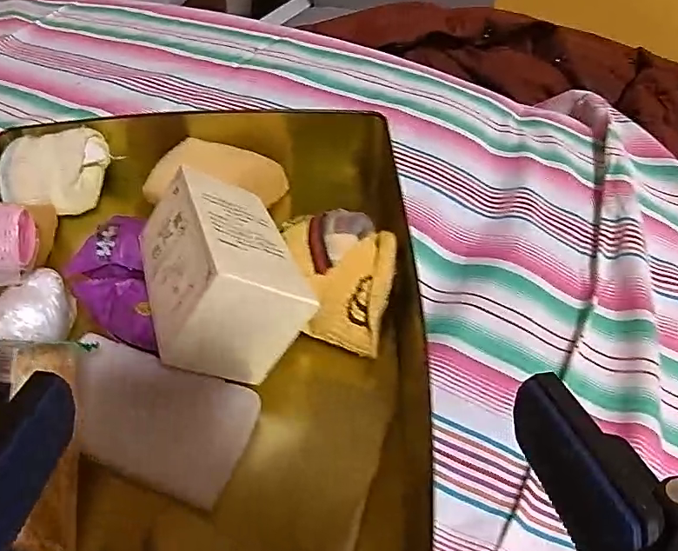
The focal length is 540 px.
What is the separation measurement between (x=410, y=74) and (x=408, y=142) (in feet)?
0.342

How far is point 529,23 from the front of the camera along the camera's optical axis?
58.2 centimetres

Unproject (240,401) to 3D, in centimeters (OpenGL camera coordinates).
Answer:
(-4.2, -5.6, -22.6)

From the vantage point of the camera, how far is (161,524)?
0.211 metres

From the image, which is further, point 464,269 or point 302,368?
point 464,269

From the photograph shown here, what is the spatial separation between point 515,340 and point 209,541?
0.183m

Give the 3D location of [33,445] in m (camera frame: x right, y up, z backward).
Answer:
(-0.057, -0.034, -0.086)

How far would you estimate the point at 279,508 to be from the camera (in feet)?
0.725

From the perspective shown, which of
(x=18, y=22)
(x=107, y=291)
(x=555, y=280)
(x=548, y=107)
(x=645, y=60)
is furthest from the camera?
(x=645, y=60)

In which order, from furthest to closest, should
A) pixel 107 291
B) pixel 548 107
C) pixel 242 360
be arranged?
pixel 548 107 > pixel 107 291 > pixel 242 360

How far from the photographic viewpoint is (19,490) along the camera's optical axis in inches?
3.09

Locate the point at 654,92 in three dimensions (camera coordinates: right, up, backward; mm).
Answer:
(453, 242, -629)

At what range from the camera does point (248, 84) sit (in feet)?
1.428

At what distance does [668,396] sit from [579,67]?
1.583 ft

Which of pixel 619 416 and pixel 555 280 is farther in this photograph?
pixel 555 280

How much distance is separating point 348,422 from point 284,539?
0.064 m

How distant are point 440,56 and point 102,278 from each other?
51.6cm

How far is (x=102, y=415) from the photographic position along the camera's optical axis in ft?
0.699

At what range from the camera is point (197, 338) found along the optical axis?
0.209m

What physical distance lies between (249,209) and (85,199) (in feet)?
0.442

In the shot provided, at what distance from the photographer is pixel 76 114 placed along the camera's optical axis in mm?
409

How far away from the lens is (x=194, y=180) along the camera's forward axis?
25.3 centimetres

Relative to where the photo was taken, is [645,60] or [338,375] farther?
[645,60]
